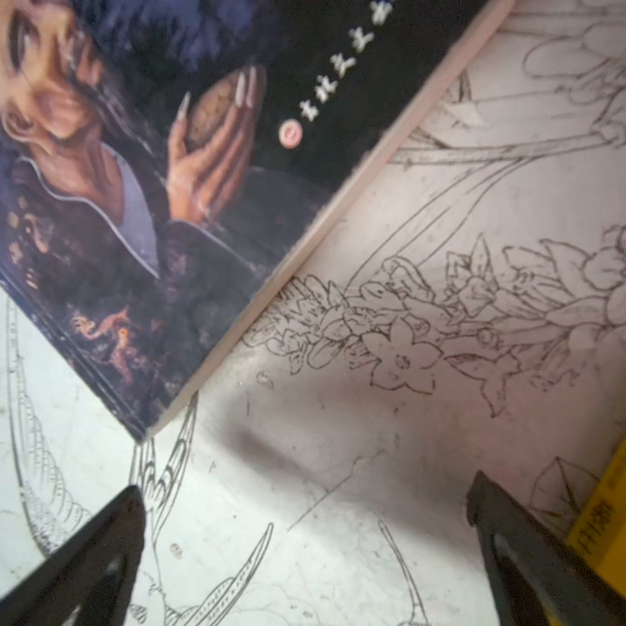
What's the along-axis gap between the gripper tips and the worn portrait book? 0.035 meters
To center the gripper's aim on the worn portrait book, which vertical direction in the camera picture? up
Am I to the right of the worn portrait book, meaning I should slide left? (yes/no) yes
